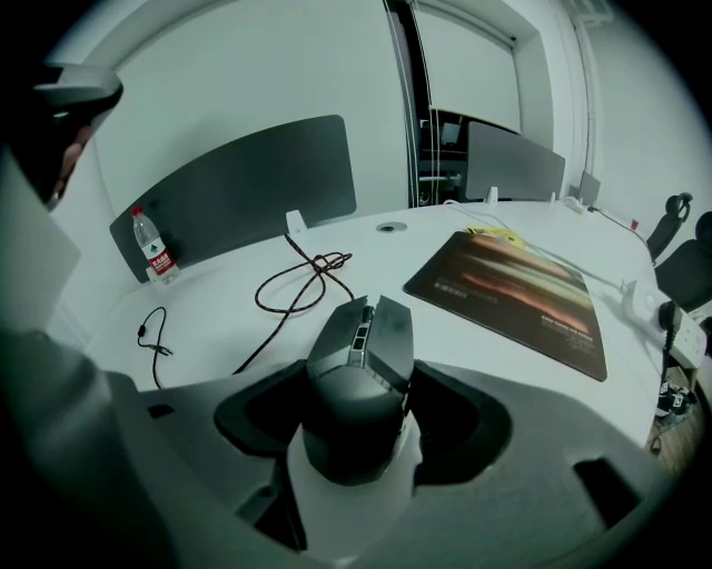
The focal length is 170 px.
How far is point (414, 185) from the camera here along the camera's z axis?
579mm

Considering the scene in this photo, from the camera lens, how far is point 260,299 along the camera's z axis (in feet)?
0.69

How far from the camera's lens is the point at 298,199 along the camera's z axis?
1.188 ft

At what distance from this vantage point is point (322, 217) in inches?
15.70

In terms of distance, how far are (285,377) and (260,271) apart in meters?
0.25

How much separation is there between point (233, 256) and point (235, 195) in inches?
5.88

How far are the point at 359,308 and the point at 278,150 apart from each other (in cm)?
38.4

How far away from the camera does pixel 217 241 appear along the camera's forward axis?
0.37m

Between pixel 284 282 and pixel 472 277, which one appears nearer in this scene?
pixel 472 277

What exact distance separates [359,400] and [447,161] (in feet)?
3.07

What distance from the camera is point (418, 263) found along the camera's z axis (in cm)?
22.5

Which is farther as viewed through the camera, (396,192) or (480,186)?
(396,192)

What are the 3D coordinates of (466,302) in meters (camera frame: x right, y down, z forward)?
(0.112, 0.023, 0.152)

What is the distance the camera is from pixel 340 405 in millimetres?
80

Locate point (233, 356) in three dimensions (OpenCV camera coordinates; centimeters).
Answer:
(-12.6, 7.7, 14.0)

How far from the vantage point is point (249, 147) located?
0.27m

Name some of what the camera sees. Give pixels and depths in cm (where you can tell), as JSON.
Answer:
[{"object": "water bottle", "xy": [154, 253]}, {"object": "grey divider", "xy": [239, 182], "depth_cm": 30.4}, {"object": "dark grey computer mouse", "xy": [363, 377], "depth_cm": 8.5}, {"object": "white table", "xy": [223, 299], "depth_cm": 22.3}, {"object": "red-black cord", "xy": [298, 283]}]

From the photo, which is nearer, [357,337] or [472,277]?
[357,337]
